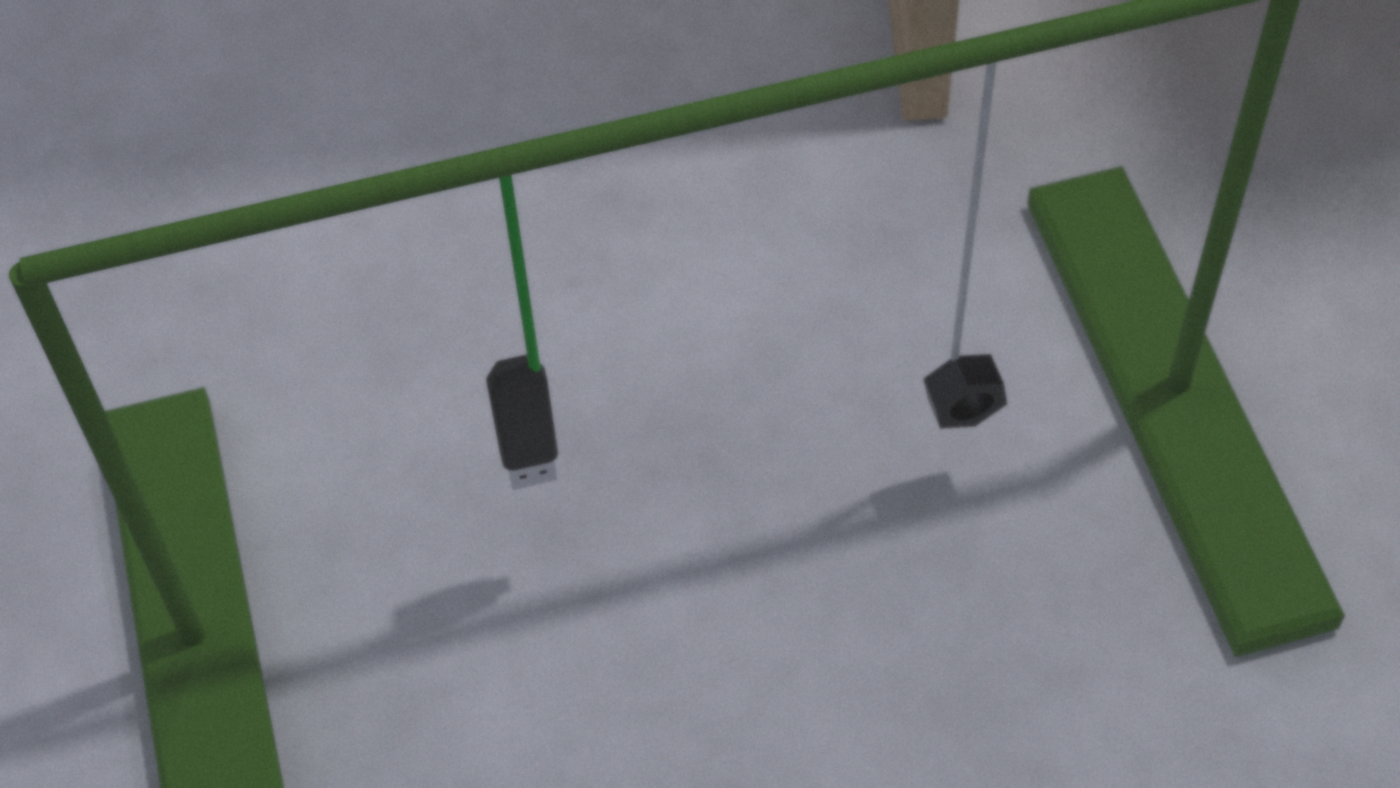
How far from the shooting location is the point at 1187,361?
2.039ft

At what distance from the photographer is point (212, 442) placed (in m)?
0.636

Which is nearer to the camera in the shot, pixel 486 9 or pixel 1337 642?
pixel 1337 642

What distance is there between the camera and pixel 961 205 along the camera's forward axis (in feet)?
2.260

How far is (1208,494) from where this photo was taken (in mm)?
617

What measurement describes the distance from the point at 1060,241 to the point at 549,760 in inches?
8.54

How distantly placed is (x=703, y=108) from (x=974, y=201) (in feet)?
0.282

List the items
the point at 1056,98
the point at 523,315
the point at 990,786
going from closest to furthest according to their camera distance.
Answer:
the point at 523,315 → the point at 990,786 → the point at 1056,98

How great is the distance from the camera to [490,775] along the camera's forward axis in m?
0.589

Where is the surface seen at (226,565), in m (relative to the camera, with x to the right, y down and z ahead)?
(-0.129, 0.047, 0.612)

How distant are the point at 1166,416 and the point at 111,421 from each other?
0.298 m

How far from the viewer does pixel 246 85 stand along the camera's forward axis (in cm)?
72.3

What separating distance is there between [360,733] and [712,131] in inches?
8.88

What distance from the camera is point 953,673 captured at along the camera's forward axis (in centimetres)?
60.2

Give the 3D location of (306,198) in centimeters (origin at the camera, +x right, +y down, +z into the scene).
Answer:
(-8.2, -4.1, 46.9)

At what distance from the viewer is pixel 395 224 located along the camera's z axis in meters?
0.690

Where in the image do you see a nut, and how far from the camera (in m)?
[965, 391], 0.588 m

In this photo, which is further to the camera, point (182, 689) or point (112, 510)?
point (112, 510)
